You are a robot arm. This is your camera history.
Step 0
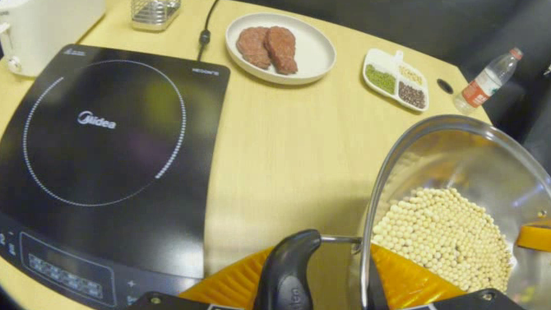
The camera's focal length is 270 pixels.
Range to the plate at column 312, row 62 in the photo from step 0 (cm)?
46.3

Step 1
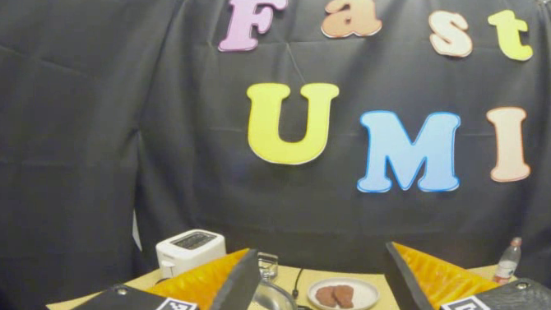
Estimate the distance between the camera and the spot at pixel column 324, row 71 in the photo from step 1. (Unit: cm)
91.4

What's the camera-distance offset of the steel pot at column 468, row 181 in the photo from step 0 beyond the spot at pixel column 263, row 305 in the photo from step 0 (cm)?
13.2

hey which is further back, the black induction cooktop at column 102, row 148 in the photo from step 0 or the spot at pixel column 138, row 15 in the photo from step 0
spot at pixel column 138, row 15 in the photo from step 0

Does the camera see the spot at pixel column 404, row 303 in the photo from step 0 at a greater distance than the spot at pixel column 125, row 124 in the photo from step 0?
No

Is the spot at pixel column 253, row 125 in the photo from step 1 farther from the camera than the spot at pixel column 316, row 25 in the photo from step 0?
Yes

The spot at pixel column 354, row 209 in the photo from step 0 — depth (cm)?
33.0

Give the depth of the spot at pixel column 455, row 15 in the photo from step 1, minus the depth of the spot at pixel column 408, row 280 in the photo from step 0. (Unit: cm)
67.1

